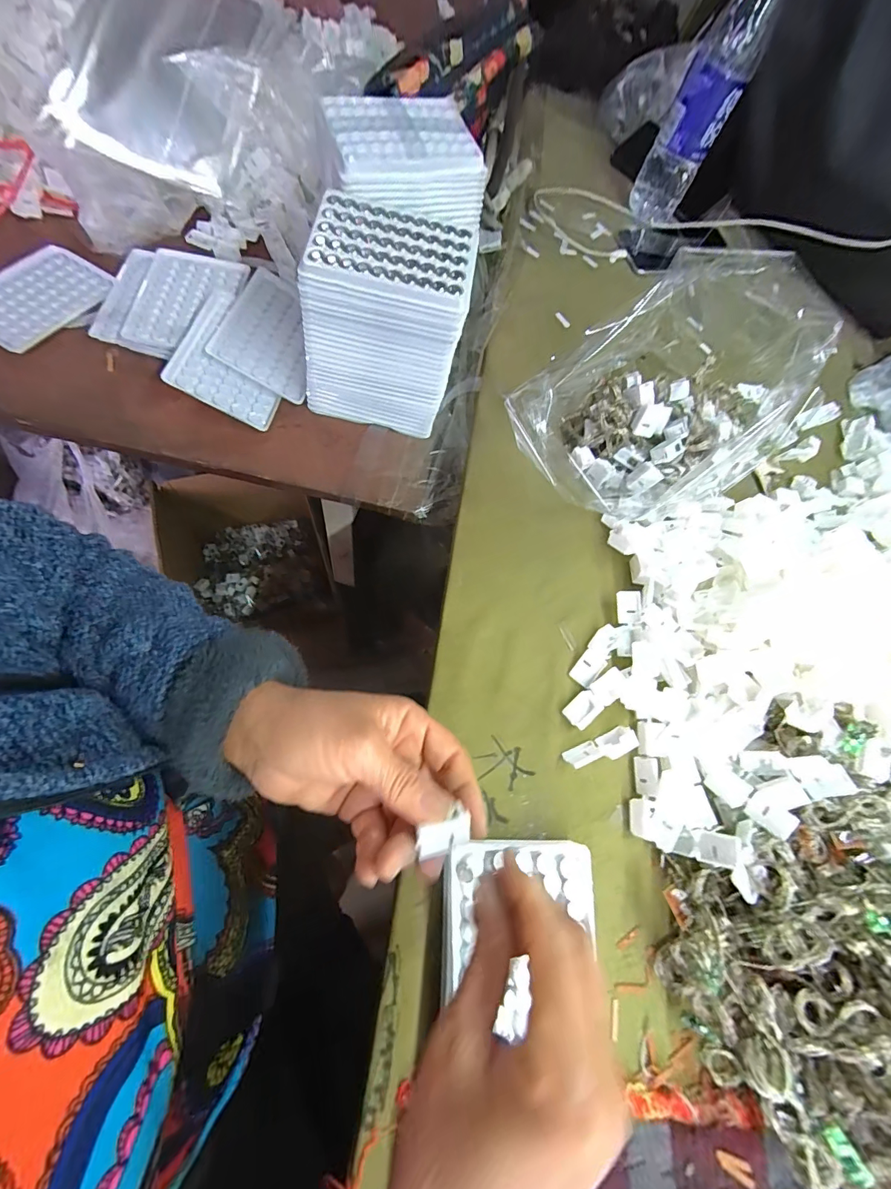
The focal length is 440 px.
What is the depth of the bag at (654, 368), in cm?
38.5
